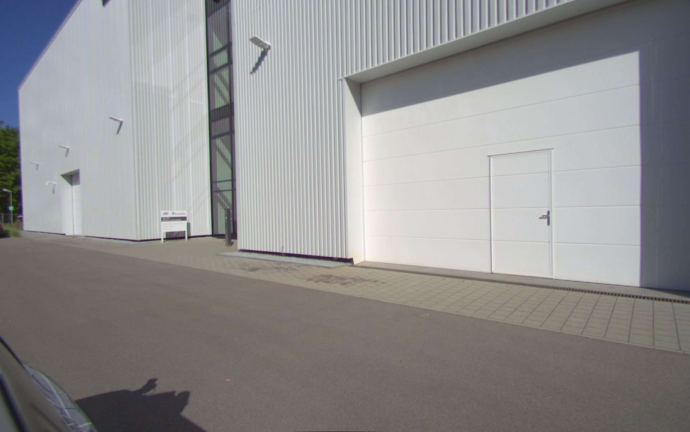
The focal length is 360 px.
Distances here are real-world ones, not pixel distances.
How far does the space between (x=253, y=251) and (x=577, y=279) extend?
8.33 metres

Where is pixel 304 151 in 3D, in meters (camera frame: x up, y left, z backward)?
(1.62, 0.94, -9.49)

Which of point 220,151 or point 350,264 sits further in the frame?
point 220,151

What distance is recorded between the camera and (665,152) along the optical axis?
210 inches

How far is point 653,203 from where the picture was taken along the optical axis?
214 inches

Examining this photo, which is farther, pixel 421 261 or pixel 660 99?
pixel 421 261

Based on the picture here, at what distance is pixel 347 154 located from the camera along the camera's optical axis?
28.1 ft

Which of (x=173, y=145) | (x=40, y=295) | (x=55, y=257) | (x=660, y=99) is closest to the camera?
(x=660, y=99)

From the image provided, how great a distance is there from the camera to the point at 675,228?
530 centimetres

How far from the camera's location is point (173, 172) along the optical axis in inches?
730

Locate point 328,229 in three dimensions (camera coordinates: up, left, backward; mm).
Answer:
(-351, 276, -8955)

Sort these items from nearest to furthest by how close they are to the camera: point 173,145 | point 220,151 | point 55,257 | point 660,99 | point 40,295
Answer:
point 660,99, point 40,295, point 55,257, point 173,145, point 220,151

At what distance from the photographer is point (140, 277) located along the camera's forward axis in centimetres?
839

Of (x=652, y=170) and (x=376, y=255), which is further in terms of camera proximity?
(x=376, y=255)

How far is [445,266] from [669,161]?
157 inches

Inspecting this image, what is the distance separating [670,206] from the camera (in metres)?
5.34

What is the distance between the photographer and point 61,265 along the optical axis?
1101 cm

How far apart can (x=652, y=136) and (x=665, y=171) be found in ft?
1.79

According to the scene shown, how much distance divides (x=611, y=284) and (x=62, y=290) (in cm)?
1014

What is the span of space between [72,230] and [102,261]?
65.4 ft

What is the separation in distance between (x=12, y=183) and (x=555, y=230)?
62.8 meters

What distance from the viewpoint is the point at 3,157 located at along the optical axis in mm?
47196

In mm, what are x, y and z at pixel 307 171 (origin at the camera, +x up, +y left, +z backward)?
(1104, 836, -9382)
